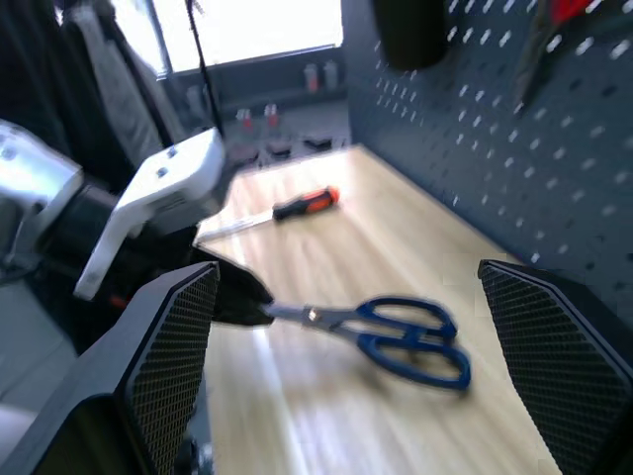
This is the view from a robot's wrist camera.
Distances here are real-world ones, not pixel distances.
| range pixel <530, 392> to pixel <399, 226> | 36.1 cm |
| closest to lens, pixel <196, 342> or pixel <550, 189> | Pixel <196, 342> |
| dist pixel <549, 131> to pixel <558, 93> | 2.8 cm |
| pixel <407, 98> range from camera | 47.8 cm |
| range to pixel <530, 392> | 8.3 cm |
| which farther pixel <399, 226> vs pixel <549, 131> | Pixel <399, 226> |
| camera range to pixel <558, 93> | 27.0 cm |
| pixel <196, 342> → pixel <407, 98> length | 46.1 cm |
